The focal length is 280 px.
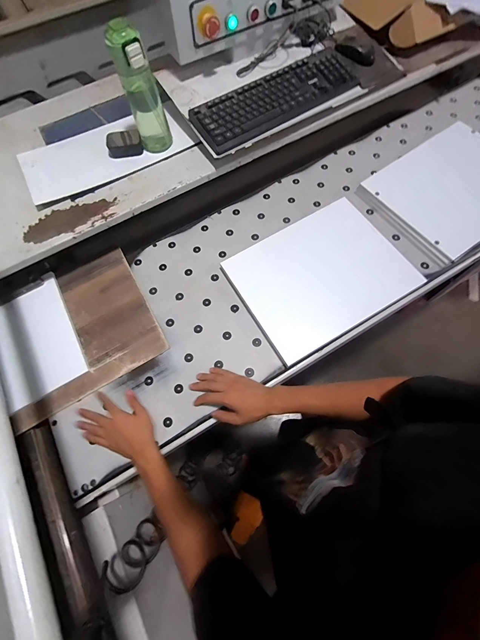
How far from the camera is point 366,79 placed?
0.772 meters

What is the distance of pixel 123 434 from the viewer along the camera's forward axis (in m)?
0.540

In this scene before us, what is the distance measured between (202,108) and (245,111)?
10.1cm

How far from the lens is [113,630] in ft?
1.638

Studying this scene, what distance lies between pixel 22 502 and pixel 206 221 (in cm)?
67.0

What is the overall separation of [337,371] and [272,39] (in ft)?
4.285

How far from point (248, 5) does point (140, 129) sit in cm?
37.0

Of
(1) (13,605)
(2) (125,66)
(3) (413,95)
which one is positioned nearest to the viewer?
(1) (13,605)

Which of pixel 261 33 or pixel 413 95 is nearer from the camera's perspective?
pixel 261 33

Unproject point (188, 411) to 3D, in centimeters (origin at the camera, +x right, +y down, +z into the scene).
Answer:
(-10.9, 19.3, 58.9)

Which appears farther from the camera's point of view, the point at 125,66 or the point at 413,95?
the point at 413,95

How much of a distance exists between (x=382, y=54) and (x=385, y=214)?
1.447 feet

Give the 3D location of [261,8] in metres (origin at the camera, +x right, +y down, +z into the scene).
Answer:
(0.050, -0.726, 0.648)

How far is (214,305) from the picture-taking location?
0.674 meters

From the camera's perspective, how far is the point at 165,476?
49.7 cm

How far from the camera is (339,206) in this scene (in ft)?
2.319

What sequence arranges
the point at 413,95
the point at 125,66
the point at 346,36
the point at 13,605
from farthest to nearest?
the point at 413,95 > the point at 346,36 > the point at 125,66 > the point at 13,605

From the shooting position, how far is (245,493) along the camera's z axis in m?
1.314

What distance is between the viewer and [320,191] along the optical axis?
0.779 metres

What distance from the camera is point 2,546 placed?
0.297 metres

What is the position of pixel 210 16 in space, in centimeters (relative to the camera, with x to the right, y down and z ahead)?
(-6.5, -66.2, 60.7)

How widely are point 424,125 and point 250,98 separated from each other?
0.569 meters

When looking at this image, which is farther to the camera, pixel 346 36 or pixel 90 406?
pixel 346 36
